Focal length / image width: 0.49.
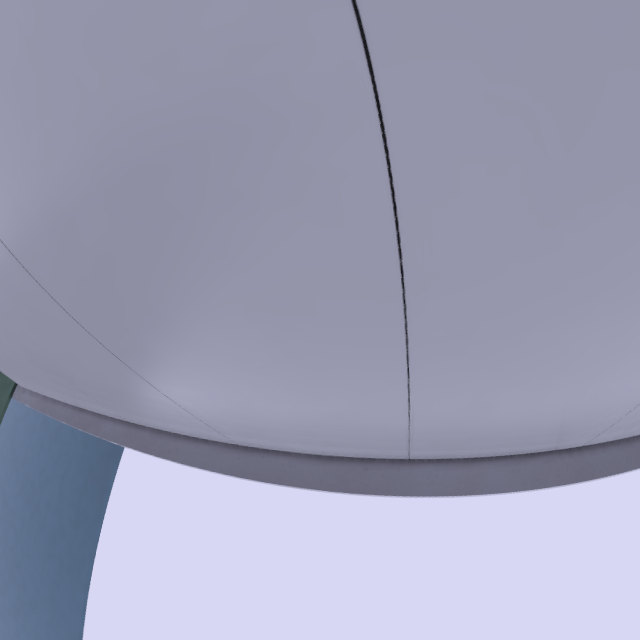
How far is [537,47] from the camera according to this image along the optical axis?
0.11m

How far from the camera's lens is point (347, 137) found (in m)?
0.20

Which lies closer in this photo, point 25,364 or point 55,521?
point 25,364

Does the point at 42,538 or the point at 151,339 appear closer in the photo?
the point at 151,339

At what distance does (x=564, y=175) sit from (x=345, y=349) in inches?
12.87

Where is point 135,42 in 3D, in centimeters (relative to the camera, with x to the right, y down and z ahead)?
(-13.3, -20.1, 13.7)

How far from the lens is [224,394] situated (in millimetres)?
640

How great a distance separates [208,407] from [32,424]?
9205 mm

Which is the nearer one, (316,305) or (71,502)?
(316,305)

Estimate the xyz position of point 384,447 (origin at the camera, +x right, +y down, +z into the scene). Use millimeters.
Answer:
(175, 347, 800)

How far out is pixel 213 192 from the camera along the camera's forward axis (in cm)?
24.8

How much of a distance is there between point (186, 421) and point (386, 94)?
1.02 meters

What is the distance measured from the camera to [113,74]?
15.6cm

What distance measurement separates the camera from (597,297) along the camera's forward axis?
0.26m

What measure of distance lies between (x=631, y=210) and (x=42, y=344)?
1.22m

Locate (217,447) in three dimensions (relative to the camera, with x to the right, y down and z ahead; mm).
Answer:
(-383, 476, 1073)

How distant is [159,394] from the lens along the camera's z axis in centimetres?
74.6

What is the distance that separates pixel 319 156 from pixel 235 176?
0.236ft

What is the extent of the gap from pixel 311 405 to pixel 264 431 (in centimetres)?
29.9

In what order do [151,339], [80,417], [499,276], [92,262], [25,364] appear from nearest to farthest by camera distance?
[499,276], [92,262], [151,339], [25,364], [80,417]

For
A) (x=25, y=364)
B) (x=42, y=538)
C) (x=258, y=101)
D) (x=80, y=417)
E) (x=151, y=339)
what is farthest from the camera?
(x=42, y=538)

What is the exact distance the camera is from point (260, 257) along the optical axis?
306mm

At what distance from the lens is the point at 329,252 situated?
28.8 cm
